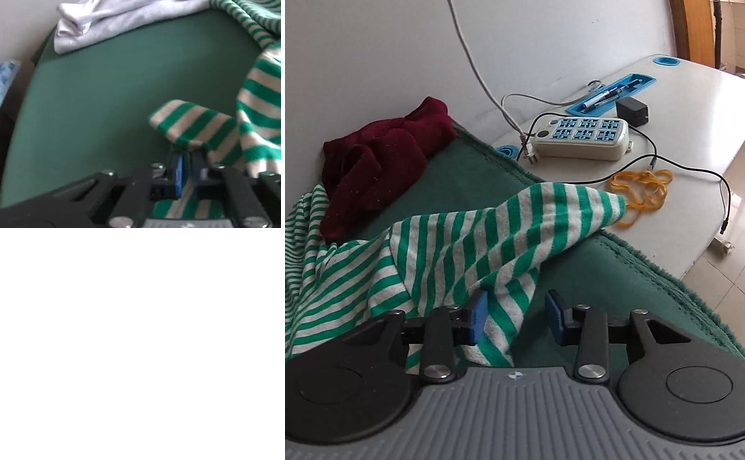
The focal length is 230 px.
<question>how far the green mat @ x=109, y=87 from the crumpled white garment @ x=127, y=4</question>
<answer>Roughly 0.140 m</answer>
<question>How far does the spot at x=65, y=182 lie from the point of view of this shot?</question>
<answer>Roughly 0.194 m</answer>
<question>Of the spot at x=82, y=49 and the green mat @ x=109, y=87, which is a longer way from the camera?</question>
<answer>The spot at x=82, y=49</answer>
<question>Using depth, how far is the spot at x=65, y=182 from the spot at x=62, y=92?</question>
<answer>Roughly 0.125 m</answer>
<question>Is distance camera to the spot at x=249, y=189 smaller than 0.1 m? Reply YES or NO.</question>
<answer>YES</answer>
